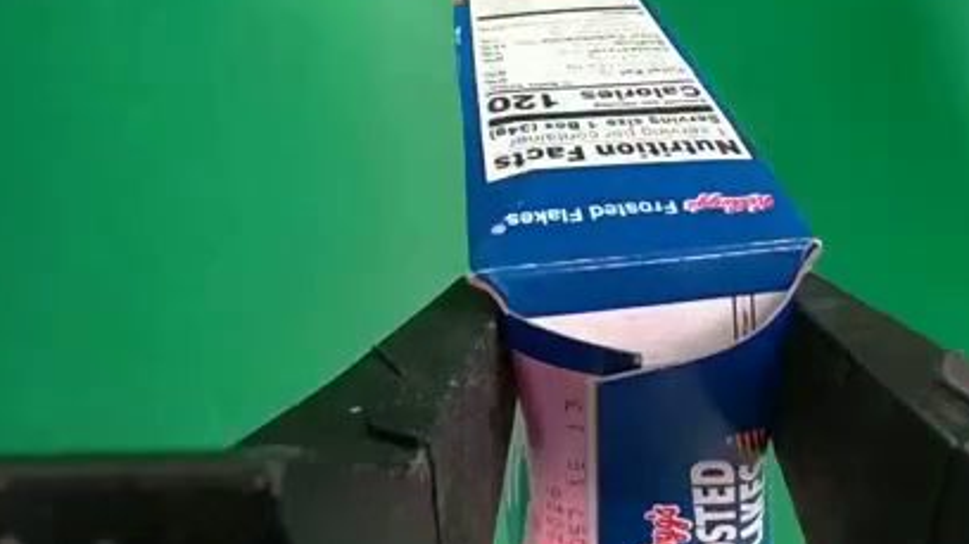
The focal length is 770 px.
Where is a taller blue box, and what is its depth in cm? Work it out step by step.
Location: (644, 248)
Edge pixels: (490, 294), (799, 275)
Size in pixels = √((799 − 490)² + (294 − 275)²) = 310 px
Real size ≈ 3.3 cm
Distance = focal length × real size / size in pixels = 770 × 3.3 / 310 = 8.2 cm
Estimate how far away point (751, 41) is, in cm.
38.4
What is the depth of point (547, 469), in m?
0.089
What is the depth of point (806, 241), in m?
0.084
